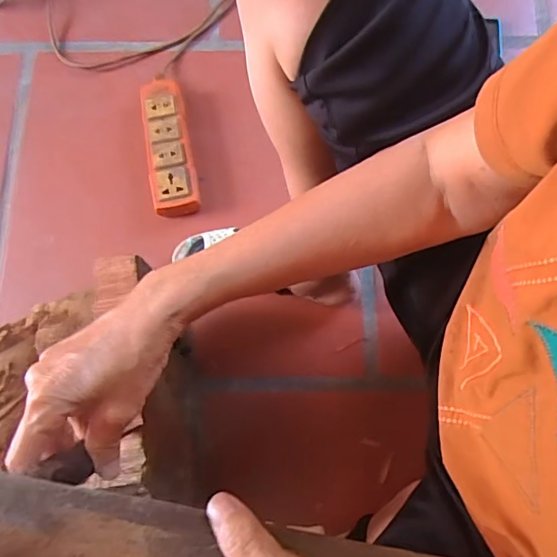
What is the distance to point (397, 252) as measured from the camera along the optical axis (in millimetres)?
358

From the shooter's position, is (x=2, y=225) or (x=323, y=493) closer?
(x=323, y=493)

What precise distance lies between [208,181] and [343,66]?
1.489 feet

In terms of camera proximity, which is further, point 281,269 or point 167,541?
point 281,269

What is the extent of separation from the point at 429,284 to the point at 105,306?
29.1 centimetres

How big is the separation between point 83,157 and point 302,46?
53.4cm

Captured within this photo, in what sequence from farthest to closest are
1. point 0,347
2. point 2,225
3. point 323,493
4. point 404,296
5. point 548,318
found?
point 2,225
point 323,493
point 0,347
point 404,296
point 548,318

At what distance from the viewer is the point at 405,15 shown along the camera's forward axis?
1.003 ft

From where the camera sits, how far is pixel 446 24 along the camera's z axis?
0.325m

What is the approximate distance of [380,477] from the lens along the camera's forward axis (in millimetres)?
618

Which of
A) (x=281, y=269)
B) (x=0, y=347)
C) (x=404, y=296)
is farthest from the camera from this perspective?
(x=0, y=347)

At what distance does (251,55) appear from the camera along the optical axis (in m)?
0.369

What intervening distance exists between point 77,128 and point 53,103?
0.172 feet

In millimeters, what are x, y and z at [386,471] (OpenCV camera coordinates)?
(133, 238, 620)

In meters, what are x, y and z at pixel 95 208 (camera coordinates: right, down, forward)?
(-0.266, -0.102, 0.759)

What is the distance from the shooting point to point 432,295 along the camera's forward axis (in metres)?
0.434

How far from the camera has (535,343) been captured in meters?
0.288

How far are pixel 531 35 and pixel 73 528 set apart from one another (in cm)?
88.2

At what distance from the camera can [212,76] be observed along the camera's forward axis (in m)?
0.778

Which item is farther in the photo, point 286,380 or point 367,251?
point 286,380

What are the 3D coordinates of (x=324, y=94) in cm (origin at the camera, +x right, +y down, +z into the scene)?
(3.1, -12.3, 33.8)

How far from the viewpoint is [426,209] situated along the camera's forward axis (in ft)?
1.102

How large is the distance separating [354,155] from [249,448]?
0.406 meters
